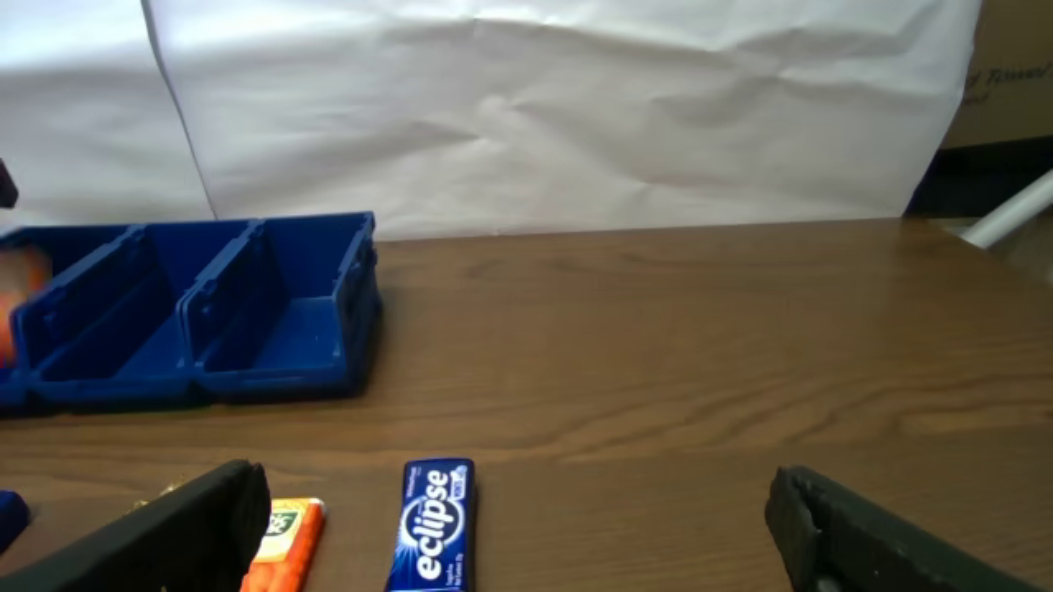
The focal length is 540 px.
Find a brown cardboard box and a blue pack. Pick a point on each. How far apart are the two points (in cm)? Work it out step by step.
Brown cardboard box: at (1007, 104), depth ≈ 67.9 cm
Blue pack: at (436, 520), depth ≈ 26.3 cm
Difference in the image plane ≈ 74.7 cm
Depth difference = 67.9 - 26.3 = 41.6 cm
Straight-line distance = √(difference in the image plane² + depth difference²) = √(74.7² + 41.6²) = 85.5 cm
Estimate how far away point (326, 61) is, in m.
0.515
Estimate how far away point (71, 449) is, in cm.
34.3
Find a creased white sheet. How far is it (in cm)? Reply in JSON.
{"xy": [96, 157], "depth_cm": 54.3}
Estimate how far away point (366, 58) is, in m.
0.517
